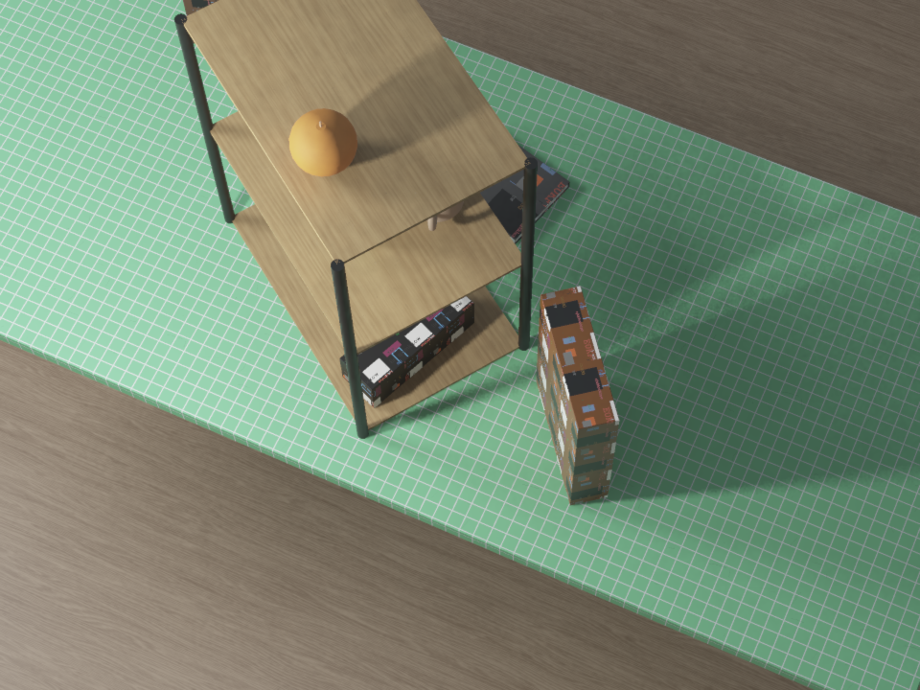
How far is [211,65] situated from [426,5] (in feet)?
6.006

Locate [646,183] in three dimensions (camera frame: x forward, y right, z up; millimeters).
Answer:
(3082, 289, 250)

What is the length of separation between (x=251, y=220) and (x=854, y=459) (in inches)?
38.42

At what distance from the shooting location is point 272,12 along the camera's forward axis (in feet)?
8.447

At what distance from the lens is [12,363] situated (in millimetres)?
3971

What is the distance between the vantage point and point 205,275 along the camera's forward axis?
3.025m

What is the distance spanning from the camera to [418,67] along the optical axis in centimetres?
253.7

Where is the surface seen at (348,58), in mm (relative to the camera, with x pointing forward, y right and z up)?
(2544, -143, 366)

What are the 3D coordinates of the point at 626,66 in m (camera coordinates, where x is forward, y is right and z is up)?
(4.244, 0.355, 0.594)

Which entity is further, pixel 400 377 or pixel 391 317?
pixel 400 377

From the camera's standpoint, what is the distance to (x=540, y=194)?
120.38 inches

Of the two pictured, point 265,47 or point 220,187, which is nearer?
point 265,47

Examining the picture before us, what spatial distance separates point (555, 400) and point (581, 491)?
0.144 meters

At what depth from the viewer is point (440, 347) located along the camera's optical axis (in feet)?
9.661

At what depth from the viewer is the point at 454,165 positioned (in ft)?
8.124

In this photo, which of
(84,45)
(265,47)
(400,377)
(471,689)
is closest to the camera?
(265,47)

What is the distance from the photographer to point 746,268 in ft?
9.900

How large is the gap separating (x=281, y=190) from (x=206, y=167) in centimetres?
36.8

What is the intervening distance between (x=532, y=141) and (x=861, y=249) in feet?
1.751

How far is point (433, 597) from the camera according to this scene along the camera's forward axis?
375.7cm

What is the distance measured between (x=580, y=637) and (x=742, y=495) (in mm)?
935

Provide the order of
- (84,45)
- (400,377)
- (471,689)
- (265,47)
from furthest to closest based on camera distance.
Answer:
1. (471,689)
2. (84,45)
3. (400,377)
4. (265,47)

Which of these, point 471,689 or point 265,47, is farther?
point 471,689
